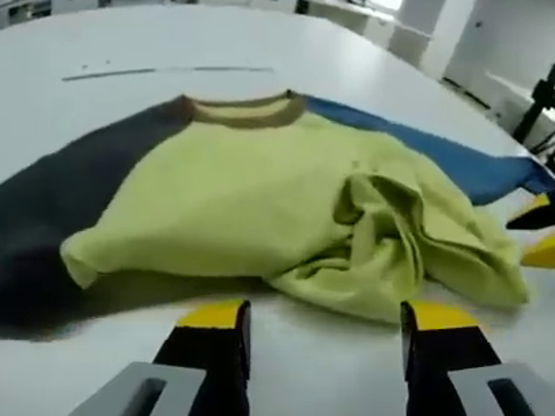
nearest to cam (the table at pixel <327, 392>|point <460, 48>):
the table at pixel <327, 392>
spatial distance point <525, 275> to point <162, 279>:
270 millimeters
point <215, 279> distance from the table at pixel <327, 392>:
76 millimeters
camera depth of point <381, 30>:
2481 millimeters
